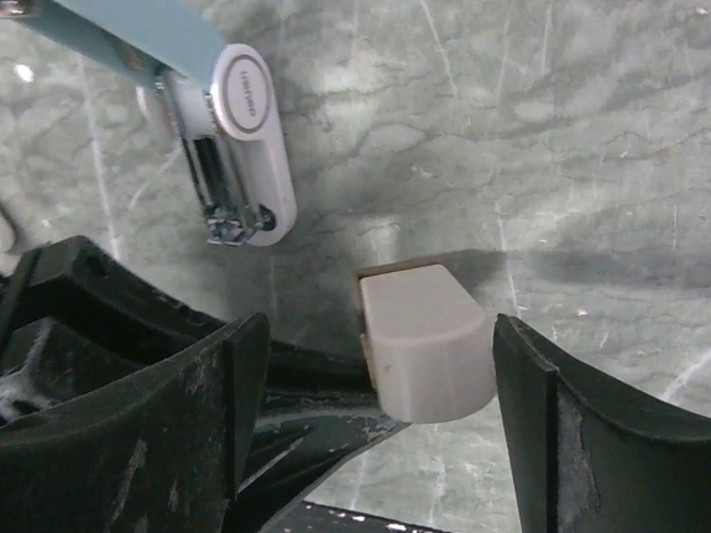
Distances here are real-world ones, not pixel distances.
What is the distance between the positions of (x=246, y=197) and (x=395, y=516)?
176 mm

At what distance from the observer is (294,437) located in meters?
0.174

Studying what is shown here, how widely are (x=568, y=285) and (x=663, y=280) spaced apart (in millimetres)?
26

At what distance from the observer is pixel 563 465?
83 millimetres

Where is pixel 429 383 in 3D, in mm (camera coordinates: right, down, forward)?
(19, 30, 135)

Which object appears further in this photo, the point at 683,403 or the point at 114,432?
the point at 683,403

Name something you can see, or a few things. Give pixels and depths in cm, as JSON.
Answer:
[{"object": "stapler", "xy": [261, 151], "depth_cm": 16.3}, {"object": "blue handle", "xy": [155, 21], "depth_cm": 12.2}]

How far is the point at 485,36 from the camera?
0.130 meters

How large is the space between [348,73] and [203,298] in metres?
0.120

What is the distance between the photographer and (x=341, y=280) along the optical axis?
0.630 ft

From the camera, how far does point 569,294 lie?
15.7 centimetres

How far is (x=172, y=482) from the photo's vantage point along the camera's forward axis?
0.308ft

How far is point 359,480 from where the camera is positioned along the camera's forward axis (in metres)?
0.254

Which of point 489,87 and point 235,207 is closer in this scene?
point 489,87

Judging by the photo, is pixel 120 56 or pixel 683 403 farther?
pixel 683 403

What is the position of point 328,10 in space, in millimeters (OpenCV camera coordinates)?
(-7, -68, 143)

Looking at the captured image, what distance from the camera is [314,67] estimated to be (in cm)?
15.3

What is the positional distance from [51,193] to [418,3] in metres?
0.177
